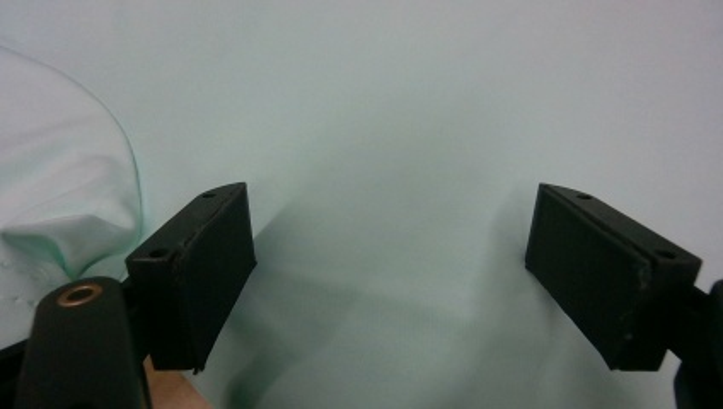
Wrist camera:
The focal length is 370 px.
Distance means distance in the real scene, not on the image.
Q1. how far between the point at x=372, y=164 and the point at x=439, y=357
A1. 5.7 cm

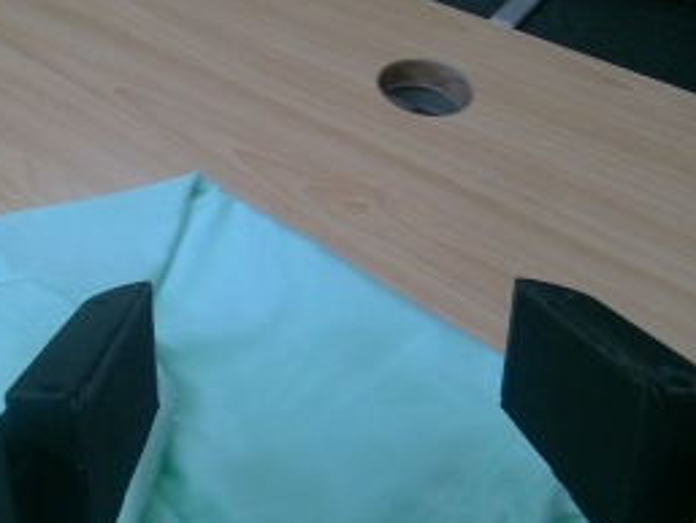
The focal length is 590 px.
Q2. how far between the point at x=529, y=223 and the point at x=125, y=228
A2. 16.9 cm

